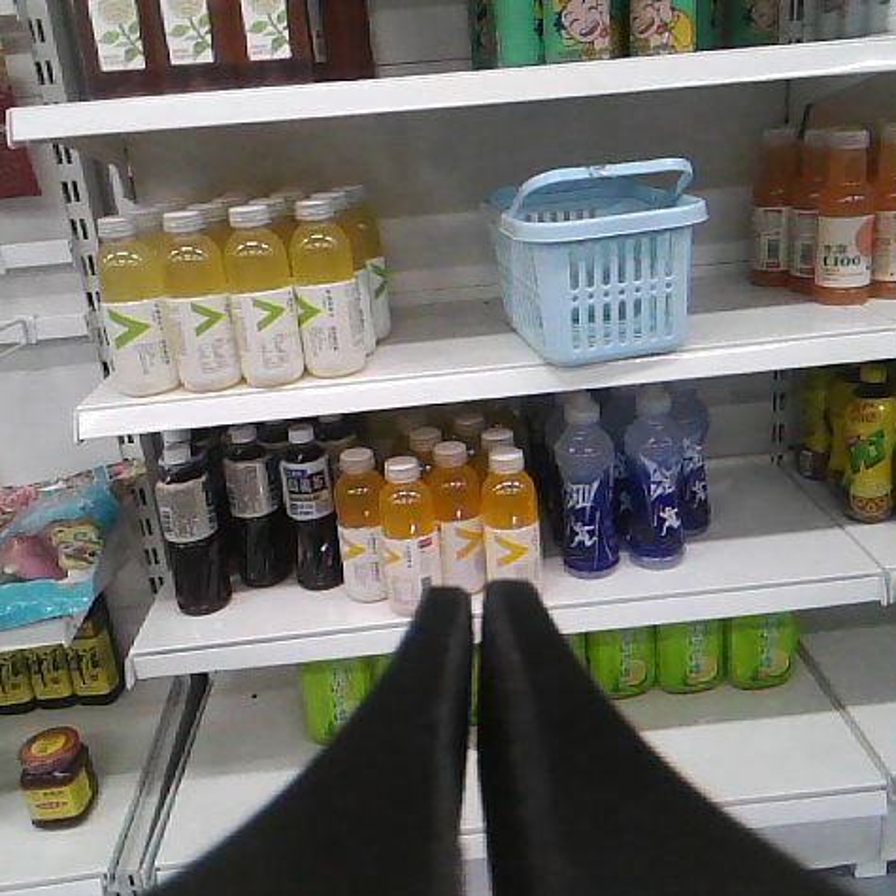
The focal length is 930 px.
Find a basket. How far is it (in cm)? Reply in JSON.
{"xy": [593, 244], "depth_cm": 91.0}
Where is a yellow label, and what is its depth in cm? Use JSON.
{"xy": [59, 802], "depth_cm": 114.1}
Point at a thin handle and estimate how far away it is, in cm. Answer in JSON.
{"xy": [668, 165], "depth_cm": 90.5}
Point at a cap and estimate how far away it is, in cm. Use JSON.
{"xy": [404, 470], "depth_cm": 104.1}
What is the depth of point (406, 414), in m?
1.224
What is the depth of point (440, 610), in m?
0.115
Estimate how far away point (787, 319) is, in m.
1.069
